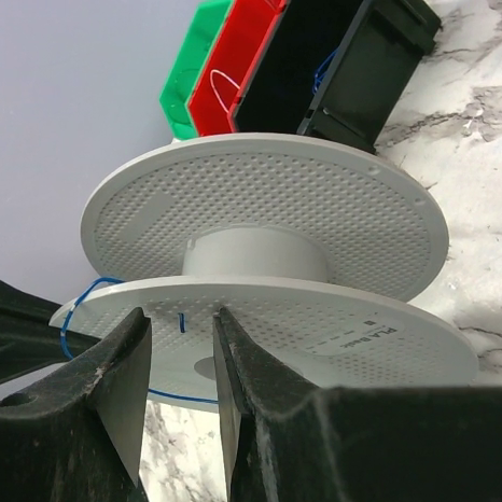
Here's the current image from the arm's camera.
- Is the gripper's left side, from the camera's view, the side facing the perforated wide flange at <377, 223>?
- No.
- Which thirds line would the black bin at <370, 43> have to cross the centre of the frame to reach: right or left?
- Left.
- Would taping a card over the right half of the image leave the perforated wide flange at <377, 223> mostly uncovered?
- No.
